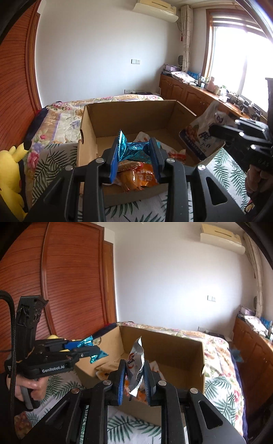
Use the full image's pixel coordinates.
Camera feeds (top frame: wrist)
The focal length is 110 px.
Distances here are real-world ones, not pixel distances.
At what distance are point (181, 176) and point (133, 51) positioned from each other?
198.7cm

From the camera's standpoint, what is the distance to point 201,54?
141.0 centimetres

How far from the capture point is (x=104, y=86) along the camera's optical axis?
1843 millimetres

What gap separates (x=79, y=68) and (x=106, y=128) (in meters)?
1.68

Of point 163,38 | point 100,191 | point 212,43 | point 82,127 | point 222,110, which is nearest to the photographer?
point 100,191

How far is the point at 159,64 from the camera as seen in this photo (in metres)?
1.96

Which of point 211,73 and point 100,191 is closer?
point 100,191

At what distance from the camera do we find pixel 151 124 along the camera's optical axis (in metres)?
0.37

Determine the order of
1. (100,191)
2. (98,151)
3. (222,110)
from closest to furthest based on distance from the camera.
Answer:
(100,191)
(98,151)
(222,110)

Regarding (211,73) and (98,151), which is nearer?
(98,151)

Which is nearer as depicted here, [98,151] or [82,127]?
[82,127]

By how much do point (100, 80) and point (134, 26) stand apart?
117.3 cm

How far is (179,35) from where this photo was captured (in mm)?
1698

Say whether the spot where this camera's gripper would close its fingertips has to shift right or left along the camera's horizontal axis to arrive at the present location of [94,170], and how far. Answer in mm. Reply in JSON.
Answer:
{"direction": "left", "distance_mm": 30}

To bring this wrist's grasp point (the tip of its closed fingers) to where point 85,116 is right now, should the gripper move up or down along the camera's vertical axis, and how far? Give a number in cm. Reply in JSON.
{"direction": "up", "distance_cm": 2.7}

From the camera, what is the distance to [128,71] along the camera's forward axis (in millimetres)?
1838

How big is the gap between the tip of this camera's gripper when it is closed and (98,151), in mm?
200

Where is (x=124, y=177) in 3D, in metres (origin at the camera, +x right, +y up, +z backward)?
(-0.023, -0.131, -0.187)

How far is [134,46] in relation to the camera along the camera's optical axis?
5.330 feet

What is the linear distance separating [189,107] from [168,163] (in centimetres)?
163.9

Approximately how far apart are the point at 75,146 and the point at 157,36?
2169 mm

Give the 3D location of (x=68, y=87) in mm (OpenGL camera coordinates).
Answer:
(-1239, 464, -1581)

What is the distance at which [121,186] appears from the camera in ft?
0.63

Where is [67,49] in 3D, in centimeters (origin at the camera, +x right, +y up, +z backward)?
(-115.2, 106.9, -122.0)

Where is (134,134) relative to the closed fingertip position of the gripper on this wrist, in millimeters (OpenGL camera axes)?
(-4, -40, -230)

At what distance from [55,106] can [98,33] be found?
1343mm

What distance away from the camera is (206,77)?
4.955 feet
